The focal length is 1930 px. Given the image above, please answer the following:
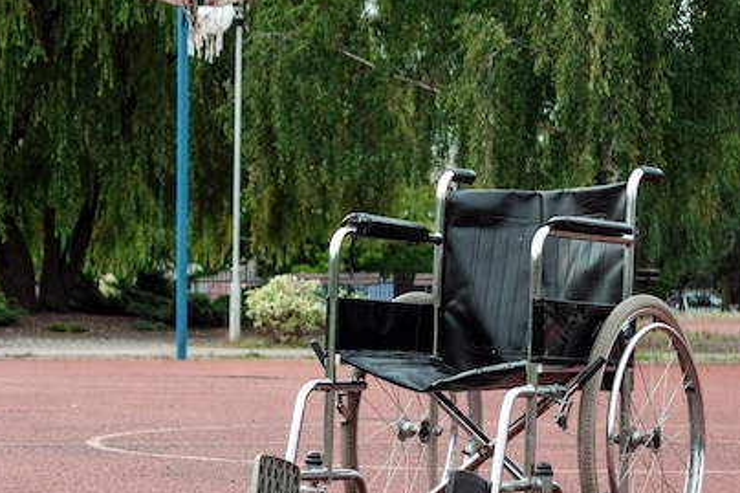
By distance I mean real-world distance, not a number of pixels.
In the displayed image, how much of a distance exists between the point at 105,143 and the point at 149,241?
6.26 feet

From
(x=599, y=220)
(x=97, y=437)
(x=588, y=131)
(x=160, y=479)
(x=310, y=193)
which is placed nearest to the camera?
(x=599, y=220)

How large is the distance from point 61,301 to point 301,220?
484 centimetres

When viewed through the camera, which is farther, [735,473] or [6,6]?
[6,6]

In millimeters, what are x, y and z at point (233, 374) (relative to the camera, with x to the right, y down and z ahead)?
(-1506, 1415, 21297)

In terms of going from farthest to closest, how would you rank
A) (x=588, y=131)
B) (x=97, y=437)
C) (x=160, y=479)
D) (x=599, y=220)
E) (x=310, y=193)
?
(x=310, y=193) → (x=588, y=131) → (x=97, y=437) → (x=160, y=479) → (x=599, y=220)

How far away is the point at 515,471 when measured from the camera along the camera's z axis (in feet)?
22.2

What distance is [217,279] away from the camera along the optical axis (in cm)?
5263

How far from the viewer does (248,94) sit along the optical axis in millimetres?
28804

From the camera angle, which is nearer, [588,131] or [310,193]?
[588,131]

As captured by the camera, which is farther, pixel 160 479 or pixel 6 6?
pixel 6 6

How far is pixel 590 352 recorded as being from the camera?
673 centimetres

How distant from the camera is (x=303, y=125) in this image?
2853cm

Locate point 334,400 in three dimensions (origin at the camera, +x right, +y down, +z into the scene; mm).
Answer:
(-123, 531, 6657)

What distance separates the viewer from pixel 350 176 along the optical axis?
93.9 feet

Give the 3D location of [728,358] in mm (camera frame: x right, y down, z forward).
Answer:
(4880, 1523, 26284)

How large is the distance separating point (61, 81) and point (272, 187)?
143 inches

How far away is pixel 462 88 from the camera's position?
83.8ft

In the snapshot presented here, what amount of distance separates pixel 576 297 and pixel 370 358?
83 centimetres

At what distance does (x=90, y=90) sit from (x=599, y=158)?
9.04 metres

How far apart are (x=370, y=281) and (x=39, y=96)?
66.8 ft

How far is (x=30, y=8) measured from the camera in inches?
1139

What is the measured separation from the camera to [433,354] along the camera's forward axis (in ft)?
23.9
